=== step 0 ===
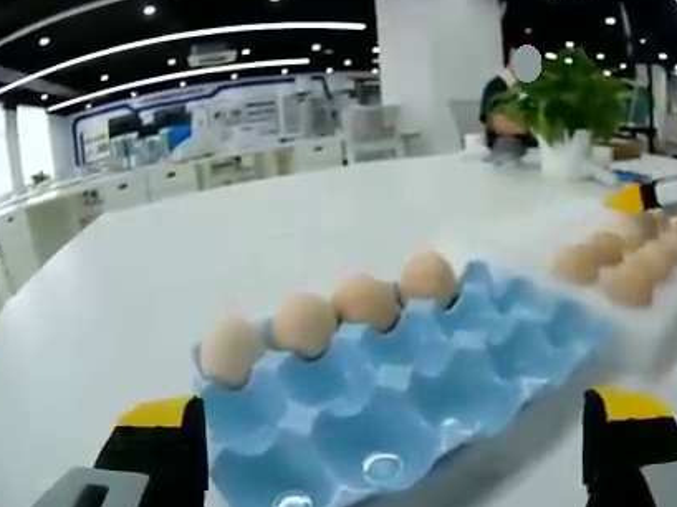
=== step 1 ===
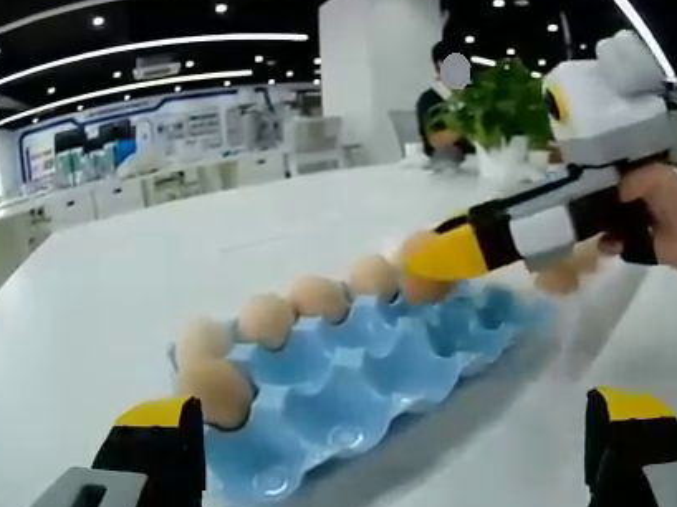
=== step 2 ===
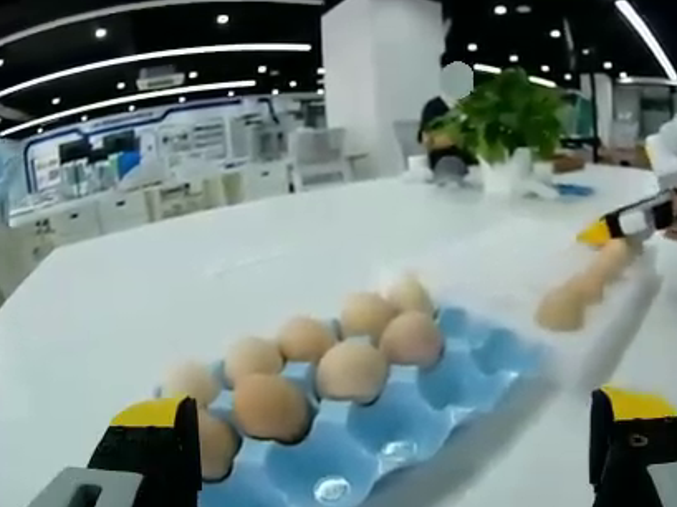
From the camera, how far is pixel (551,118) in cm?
It's about 75.9 centimetres away.
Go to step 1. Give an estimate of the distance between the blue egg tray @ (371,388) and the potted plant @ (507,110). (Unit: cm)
Approximately 79.6 centimetres.
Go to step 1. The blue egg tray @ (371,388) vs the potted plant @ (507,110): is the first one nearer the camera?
Yes.
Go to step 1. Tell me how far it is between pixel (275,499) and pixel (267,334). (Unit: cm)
It's about 10.7 centimetres.
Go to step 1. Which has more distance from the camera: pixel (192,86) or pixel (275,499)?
pixel (192,86)
